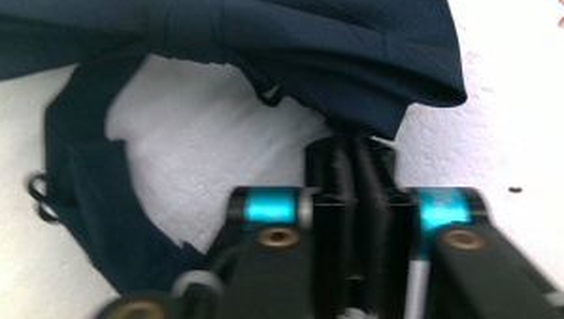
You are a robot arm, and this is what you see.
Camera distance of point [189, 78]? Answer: About 115 mm.
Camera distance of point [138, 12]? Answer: About 90 mm.
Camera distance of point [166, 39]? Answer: About 92 mm.
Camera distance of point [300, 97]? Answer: About 93 mm.
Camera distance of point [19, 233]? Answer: About 118 mm.
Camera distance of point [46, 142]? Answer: About 115 mm.
